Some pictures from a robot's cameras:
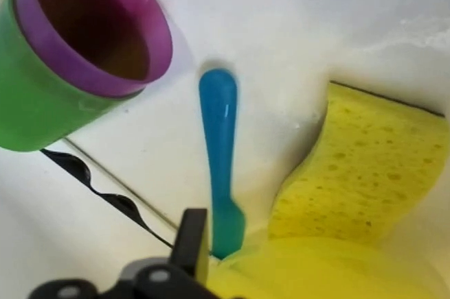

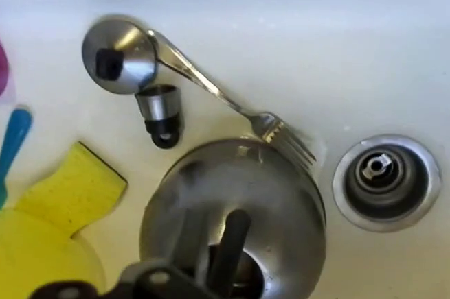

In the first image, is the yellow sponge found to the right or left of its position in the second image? right
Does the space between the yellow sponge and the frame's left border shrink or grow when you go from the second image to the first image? grow
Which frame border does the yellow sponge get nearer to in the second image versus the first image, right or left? left
